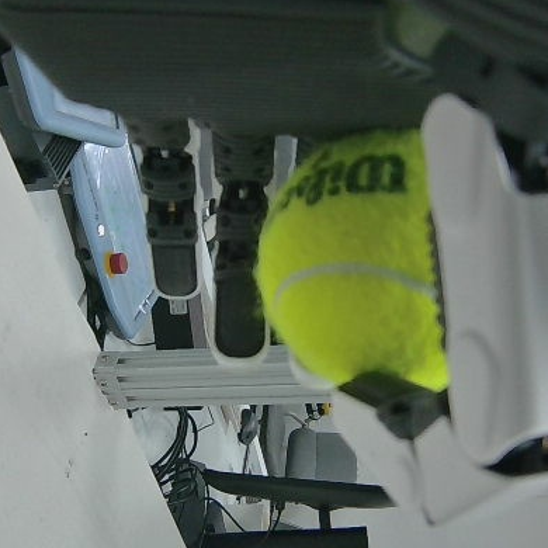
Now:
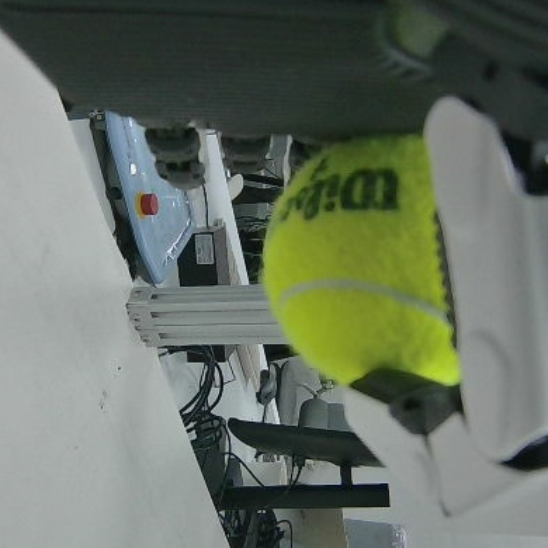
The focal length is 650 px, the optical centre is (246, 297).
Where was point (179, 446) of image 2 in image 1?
[151, 504]
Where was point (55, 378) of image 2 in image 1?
[18, 454]
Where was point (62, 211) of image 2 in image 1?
[23, 288]
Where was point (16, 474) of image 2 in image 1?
out of view
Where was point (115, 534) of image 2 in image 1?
out of view
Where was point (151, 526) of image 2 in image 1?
out of view
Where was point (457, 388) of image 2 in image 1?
on the gripper
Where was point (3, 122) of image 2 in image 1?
out of view
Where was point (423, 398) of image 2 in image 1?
on the gripper
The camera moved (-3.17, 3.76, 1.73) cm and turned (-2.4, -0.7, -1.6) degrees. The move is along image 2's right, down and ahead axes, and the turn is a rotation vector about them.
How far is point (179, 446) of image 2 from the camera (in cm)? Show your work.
Same point in image 1: (151, 504)
Lens distortion: small
Corrected for the turn = (151, 504) rotated by (2.4, 0.7, 1.6) degrees = (155, 471)
Parallax in y = 471 - 446 = 25 px
Pixels from centre = 471 - 297 = 174 px
Depth = (focal length · move down - pixels from centre · move ahead) / parallax = (650 · 3.76 - 174 · 1.73) / 25 = (2444 - 301.02) / 25 = 2142.98 / 25 = 85.7 cm
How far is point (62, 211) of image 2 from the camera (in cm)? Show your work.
Same point in image 1: (23, 288)
Lens distortion: small
Corrected for the turn = (23, 288) rotated by (2.4, 0.7, 1.6) degrees = (32, 255)
Parallax in y = 255 - 211 = 44 px
Pixels from centre = 255 - 297 = -42 px
Depth = (focal length · move down - pixels from centre · move ahead) / parallax = (650 · 3.76 - (-42) · 1.73) / 44 = (2444 - (-72.66)) / 44 = 2516.66 / 44 = 57.2 cm
